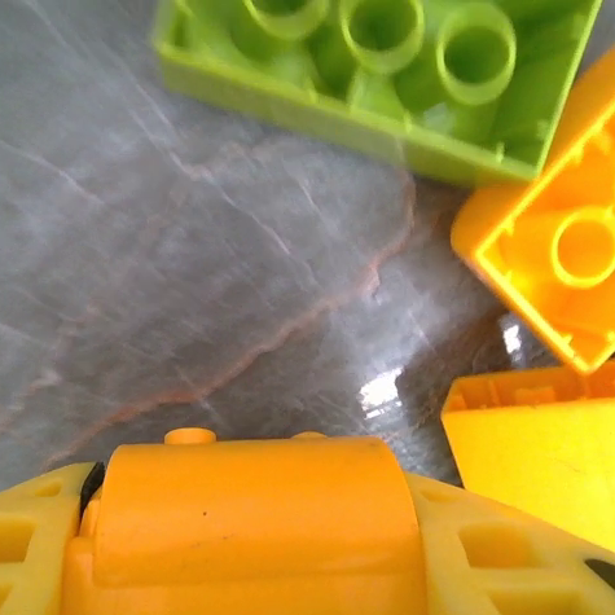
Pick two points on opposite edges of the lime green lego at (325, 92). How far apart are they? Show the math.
Actual size ≈ 6.3 cm
Edges: (183, 92), (566, 92)
Size in the image = 566 − 183 = 383 px
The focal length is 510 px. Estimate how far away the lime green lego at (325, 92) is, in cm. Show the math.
Distance = focal length × actual size / size in the image = 510 × 6.3 / 383 = 8.4 cm
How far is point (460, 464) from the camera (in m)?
0.10
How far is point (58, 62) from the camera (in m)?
0.09
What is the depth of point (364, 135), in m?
0.09
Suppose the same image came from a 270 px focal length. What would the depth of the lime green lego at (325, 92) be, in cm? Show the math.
Distance = focal length × actual size / size in the image = 270 × 6.3 / 383 = 4.4 cm
